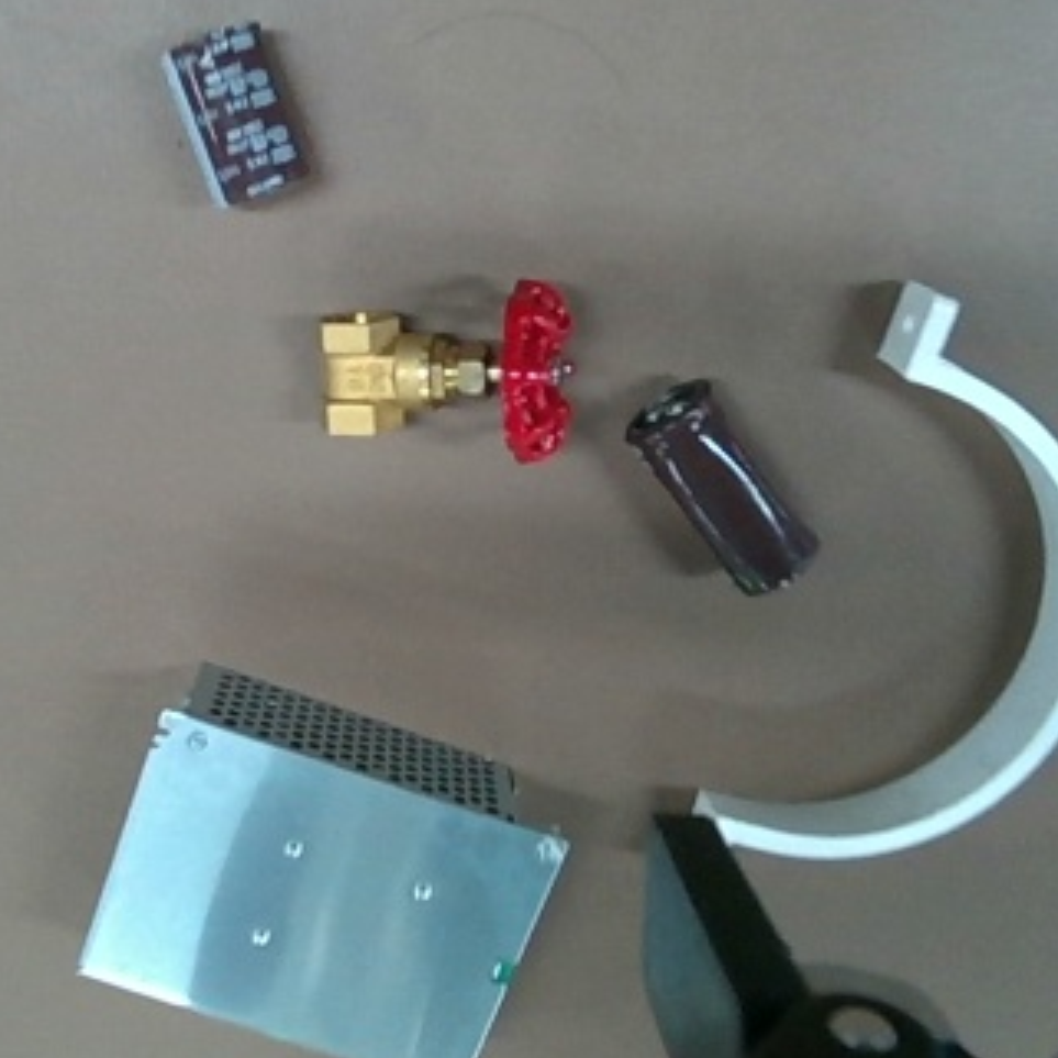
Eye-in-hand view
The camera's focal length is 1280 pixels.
### In a smallest-to-largest lineup, would putting the dark brown cylindrical electrolytic capacitor before the grey perforated metal box @ (327,881) be a mistake?
No.

### Which word should go in the gap of 'in real life, the dark brown cylindrical electrolytic capacitor is ___ than the grey perforated metal box @ (327,881)', bigger or smaller?
Smaller.

### Which side of centre would the grey perforated metal box @ (327,881) appear on in a copy of this photo wrongly mirrored left-to-right once, left or right?
Right.

